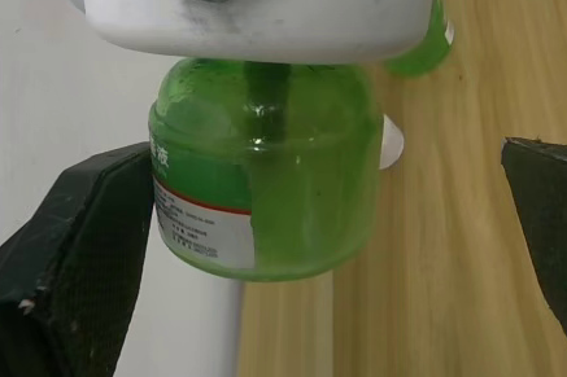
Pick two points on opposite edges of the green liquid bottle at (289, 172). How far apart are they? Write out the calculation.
Real size ≈ 4.2 cm
Opposite edges: (154, 167), (377, 176)
Apparent size = √((377 - 154)² + (176 - 167)²) = 223 px
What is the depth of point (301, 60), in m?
0.067
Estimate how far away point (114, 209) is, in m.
0.079
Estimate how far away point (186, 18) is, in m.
0.065
